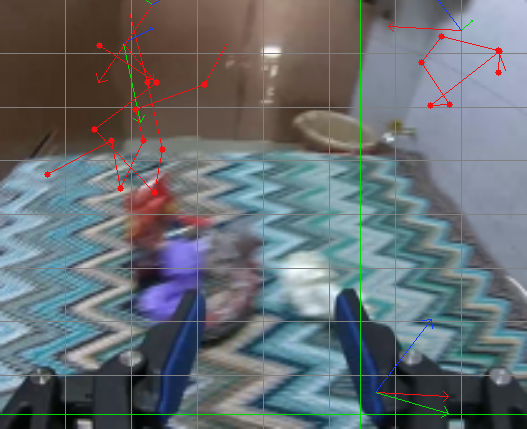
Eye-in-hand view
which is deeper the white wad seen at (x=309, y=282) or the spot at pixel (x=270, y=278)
The spot at pixel (x=270, y=278)
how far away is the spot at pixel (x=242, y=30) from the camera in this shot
98.1 centimeters
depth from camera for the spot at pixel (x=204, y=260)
24.1 centimeters
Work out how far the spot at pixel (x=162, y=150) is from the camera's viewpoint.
122.1 centimeters
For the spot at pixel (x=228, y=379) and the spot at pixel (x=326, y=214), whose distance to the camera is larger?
The spot at pixel (x=326, y=214)
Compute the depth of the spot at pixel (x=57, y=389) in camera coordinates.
6.3 centimeters
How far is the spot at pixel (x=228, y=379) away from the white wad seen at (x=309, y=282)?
9.2 centimeters
